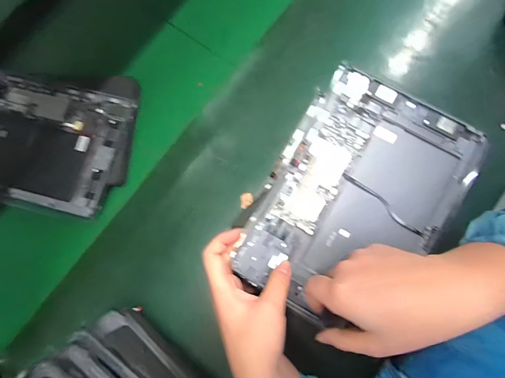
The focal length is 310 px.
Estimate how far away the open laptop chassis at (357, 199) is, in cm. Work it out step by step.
Edges: (424, 101), (293, 311)
Real size ≈ 25.8 cm
Size in the image = √((424 - 293)² + (311 - 101)²) = 248 px
Depth = focal length · real size / size in the image = 310 · 25.8 / 248 = 32.2 cm
